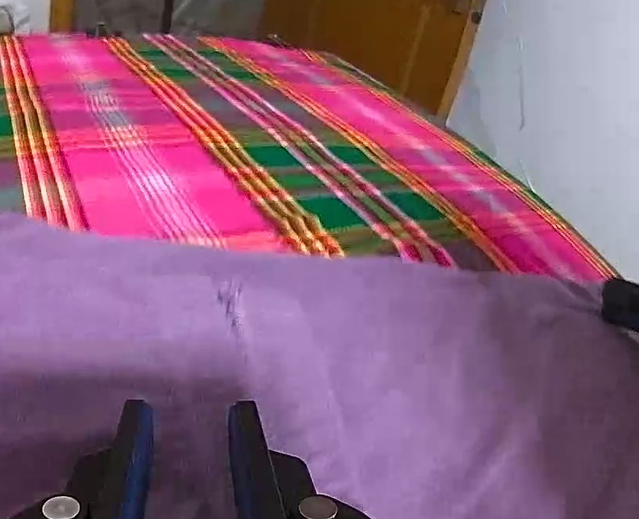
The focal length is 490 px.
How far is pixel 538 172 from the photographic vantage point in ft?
3.44

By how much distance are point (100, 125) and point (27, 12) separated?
3.484ft

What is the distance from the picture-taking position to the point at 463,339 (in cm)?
22.3

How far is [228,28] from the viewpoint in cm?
173.3

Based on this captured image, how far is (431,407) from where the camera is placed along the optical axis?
0.607 ft

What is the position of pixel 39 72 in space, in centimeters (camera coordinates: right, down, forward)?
(-25.8, -18.9, 39.2)

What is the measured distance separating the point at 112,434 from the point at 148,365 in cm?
2.6

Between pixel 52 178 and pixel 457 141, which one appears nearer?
pixel 52 178

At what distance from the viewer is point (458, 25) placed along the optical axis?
96.8 centimetres

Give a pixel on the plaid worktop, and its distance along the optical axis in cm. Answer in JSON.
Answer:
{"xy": [168, 141], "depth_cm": 32.8}

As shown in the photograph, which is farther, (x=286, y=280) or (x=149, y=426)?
(x=286, y=280)

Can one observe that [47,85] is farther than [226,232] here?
Yes

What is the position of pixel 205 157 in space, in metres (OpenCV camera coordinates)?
(-0.076, -0.070, 0.321)

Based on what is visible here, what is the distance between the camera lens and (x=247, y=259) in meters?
0.21

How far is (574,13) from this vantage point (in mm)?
863

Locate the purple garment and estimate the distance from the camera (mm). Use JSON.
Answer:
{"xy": [57, 346], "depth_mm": 129}

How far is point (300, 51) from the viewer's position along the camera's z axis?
0.69 metres

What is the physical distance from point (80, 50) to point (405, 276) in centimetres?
45.6

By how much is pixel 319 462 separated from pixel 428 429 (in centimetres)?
5.4
